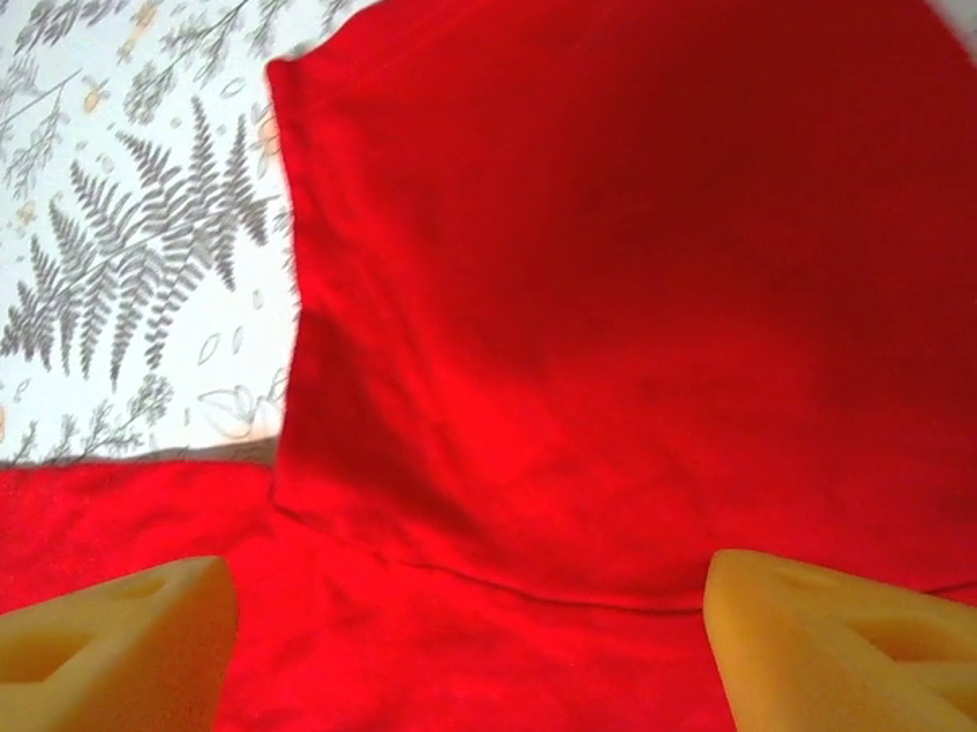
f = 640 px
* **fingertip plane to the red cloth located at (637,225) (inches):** 3.0
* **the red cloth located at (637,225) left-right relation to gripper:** right
